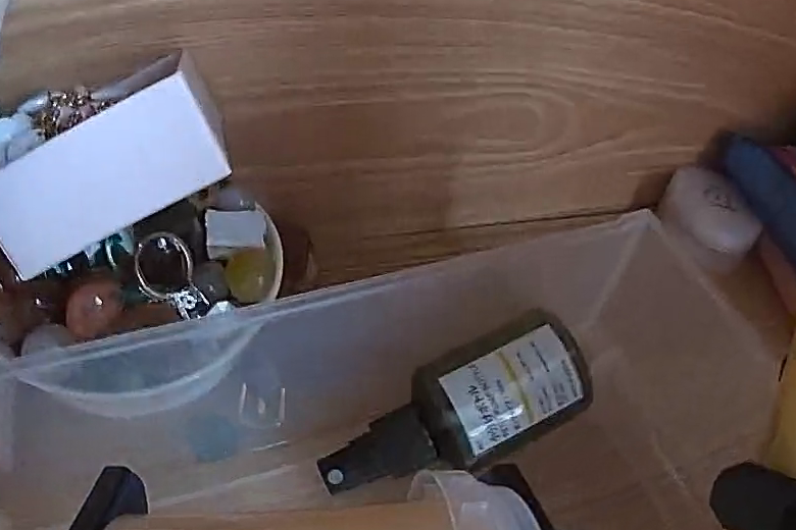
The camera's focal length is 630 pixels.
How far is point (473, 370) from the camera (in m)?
0.20
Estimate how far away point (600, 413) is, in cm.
23.8
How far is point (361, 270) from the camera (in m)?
0.30
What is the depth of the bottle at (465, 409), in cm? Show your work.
Actual size ≈ 9.5 cm
Endpoints: (325, 482), (580, 351)
Size in the image = √((580 - 325)² + (482 - 351)²) = 287 px
Distance = focal length × actual size / size in the image = 630 × 9.5 / 287 = 20.9 cm
